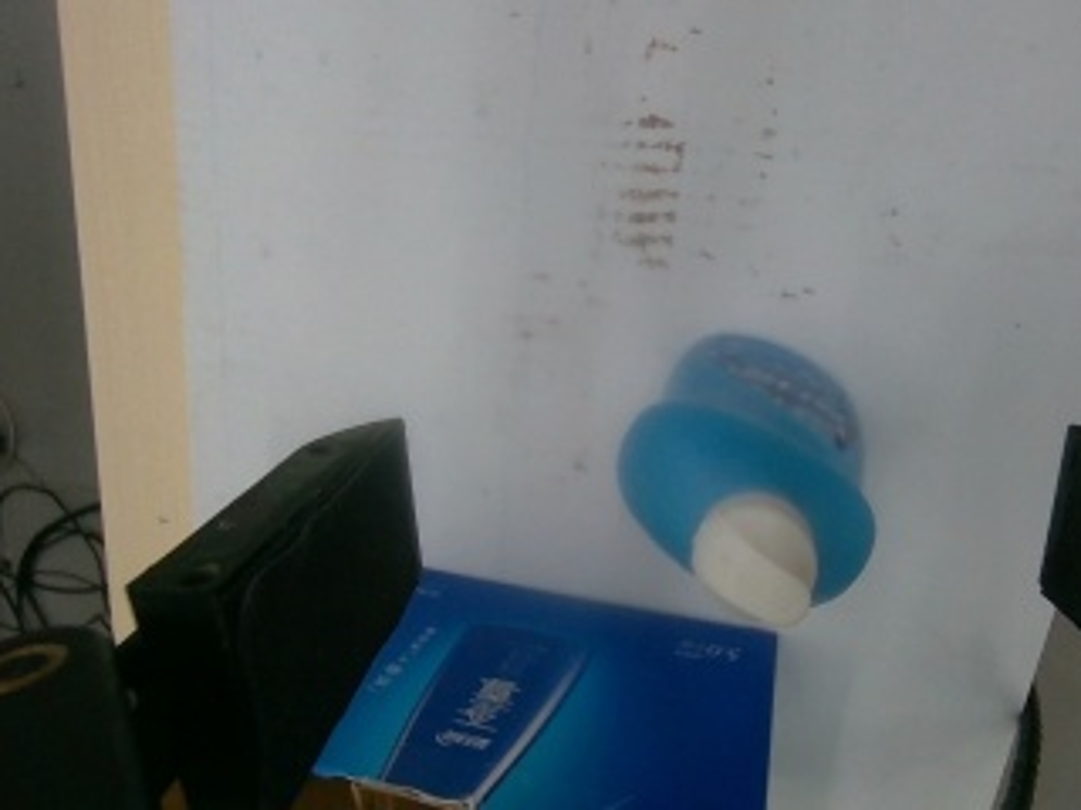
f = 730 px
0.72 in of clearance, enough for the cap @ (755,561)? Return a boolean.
False
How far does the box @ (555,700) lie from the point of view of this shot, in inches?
13 in
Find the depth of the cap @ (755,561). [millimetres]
188 mm
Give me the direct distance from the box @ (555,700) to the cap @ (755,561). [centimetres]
19 cm
